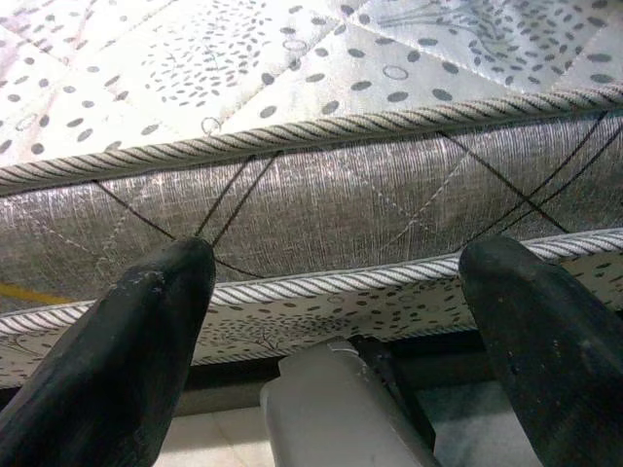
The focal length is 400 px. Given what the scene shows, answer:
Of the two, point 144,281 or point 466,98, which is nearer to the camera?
point 144,281

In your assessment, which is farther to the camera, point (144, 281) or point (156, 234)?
point (156, 234)

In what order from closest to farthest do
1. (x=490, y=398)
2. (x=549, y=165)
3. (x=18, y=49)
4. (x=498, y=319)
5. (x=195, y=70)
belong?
(x=498, y=319) < (x=549, y=165) < (x=195, y=70) < (x=18, y=49) < (x=490, y=398)

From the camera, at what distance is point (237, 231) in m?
0.17

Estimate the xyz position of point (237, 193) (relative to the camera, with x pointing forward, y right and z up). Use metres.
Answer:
(0.162, -0.032, 0.018)

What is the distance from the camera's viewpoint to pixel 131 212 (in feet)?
0.54

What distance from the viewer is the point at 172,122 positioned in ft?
0.57

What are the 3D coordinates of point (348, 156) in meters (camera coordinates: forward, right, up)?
(0.157, 0.014, 0.032)

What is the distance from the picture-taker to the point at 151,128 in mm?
173

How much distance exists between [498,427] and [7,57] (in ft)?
1.80

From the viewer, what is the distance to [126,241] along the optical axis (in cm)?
17.0

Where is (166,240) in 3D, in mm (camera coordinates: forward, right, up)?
(170, -64, -2)

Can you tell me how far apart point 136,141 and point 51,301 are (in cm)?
9.0

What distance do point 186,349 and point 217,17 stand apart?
19.0cm

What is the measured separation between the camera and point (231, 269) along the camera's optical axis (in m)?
0.18

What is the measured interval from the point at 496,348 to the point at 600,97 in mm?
124

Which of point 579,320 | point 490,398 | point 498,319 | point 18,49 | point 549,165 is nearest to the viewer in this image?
point 579,320

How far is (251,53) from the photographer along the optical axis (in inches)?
7.43

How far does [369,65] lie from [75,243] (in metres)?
0.15

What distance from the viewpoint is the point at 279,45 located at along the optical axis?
18.9cm

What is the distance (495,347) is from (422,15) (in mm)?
166

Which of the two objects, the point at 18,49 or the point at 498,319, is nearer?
the point at 498,319

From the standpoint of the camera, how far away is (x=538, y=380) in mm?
68
